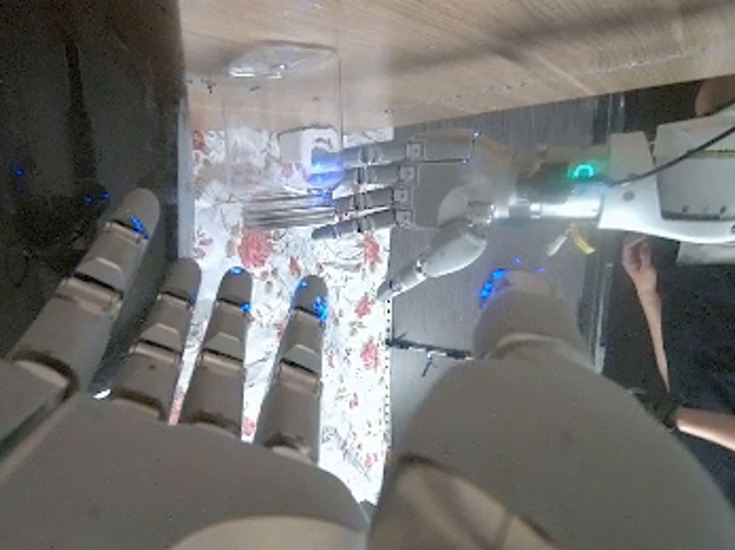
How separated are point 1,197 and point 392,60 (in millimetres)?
363

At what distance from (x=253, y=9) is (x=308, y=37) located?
7.1 centimetres

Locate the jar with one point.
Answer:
[276, 98]

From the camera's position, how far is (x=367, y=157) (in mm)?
489

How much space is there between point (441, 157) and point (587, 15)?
5.42 inches

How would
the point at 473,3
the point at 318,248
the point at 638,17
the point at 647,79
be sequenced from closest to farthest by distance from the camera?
the point at 473,3 < the point at 638,17 < the point at 647,79 < the point at 318,248

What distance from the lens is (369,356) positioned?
3.844 feet

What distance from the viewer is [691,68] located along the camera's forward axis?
26.10 inches

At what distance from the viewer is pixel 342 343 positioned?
1080 millimetres

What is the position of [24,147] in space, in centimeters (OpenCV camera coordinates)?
(-12.5, -4.4, 15.6)

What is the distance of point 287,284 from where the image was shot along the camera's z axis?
0.893m

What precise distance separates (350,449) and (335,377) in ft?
0.596

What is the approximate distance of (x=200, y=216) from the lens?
725mm

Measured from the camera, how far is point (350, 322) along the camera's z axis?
3.632 feet

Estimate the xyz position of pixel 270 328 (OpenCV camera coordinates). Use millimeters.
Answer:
(-185, 94, 852)

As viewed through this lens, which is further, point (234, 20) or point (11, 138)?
point (234, 20)

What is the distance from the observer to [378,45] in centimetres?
39.4

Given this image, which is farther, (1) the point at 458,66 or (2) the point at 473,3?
(1) the point at 458,66
